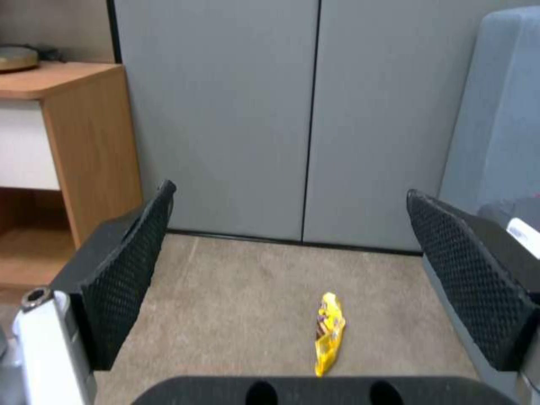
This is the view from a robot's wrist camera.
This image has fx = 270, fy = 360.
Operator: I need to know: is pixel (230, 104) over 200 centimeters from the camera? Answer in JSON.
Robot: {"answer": false}
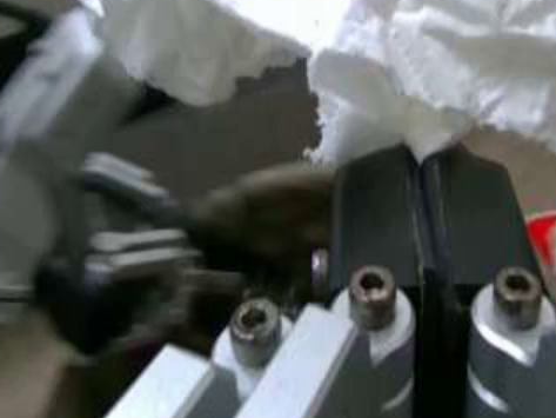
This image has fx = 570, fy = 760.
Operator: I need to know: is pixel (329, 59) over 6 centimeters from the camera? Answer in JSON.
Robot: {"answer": true}
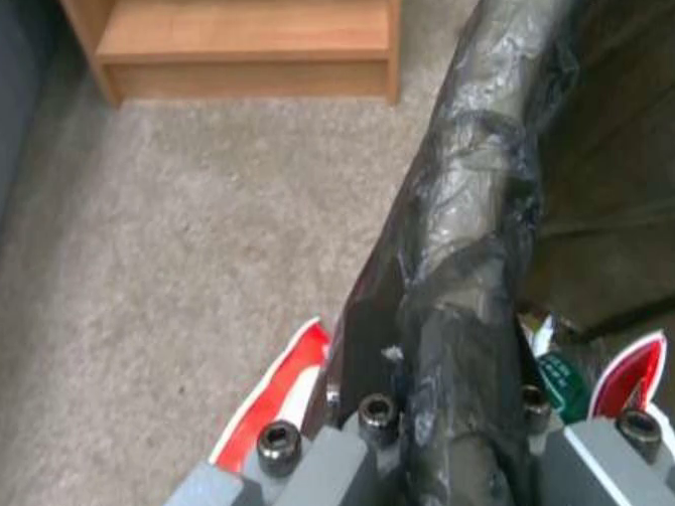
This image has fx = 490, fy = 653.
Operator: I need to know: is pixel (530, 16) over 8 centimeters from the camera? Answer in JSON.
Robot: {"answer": true}
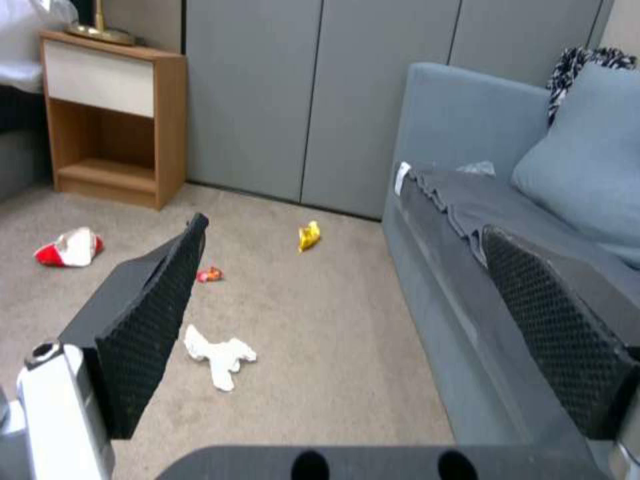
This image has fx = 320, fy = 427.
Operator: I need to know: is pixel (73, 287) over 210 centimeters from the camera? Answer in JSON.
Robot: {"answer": false}
